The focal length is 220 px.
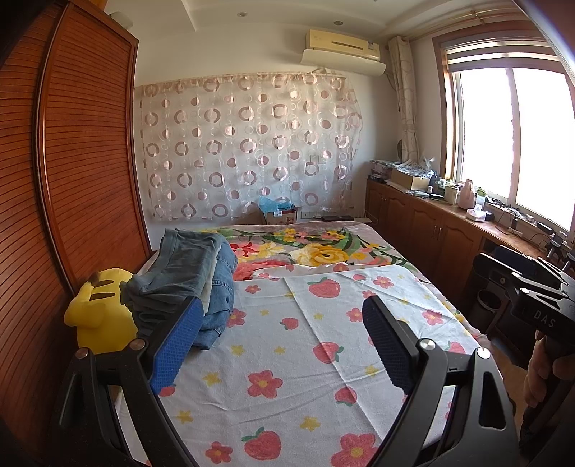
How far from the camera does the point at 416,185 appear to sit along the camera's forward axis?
164.6 centimetres

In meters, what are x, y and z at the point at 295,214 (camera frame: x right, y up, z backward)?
(0.125, 0.265, -2.067)

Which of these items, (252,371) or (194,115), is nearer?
(252,371)

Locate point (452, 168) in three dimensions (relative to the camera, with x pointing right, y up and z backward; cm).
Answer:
(159.9, 69.2, -154.5)

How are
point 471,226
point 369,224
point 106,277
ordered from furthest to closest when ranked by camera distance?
point 369,224 > point 471,226 > point 106,277

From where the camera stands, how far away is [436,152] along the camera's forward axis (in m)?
1.612

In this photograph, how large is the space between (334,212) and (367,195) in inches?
17.32

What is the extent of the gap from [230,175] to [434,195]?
187.0cm

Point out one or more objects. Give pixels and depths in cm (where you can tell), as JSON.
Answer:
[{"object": "cardboard box", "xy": [280, 216], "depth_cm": 201.1}, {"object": "brown slatted wardrobe", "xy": [72, 180]}, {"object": "white sheet", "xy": [288, 359], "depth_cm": 33.0}, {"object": "yellow plush toy", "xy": [102, 316], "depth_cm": 42.8}]

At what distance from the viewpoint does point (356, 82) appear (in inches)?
71.30

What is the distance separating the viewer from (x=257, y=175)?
208.2 cm

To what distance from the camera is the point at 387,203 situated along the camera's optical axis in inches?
77.13

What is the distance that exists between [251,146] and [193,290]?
192.3cm

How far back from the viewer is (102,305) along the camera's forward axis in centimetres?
45.6

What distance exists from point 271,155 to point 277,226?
0.844 m

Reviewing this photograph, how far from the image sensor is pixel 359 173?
87.13 inches

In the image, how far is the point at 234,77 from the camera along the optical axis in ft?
5.452

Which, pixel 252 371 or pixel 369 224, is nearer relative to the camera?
pixel 252 371
